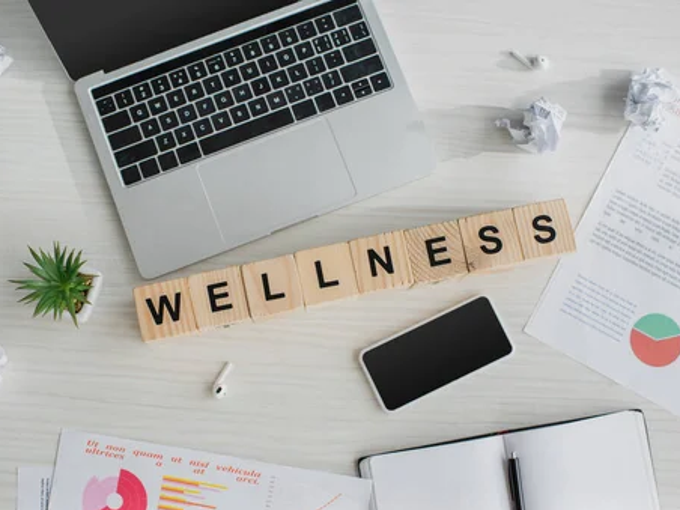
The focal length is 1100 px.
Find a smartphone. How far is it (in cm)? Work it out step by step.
Position in the image: (435, 352)
Opposite edges: (370, 384), (501, 322)
Size in pixels = √((501 - 370)² + (384 - 322)²) = 145 px
Physical size ≈ 13.4 cm
Depth = focal length × physical size / size in pixels = 1100 × 13.4 / 145 = 101.7 cm
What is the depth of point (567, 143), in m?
1.052
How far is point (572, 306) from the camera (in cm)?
103.5
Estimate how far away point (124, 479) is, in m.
1.008
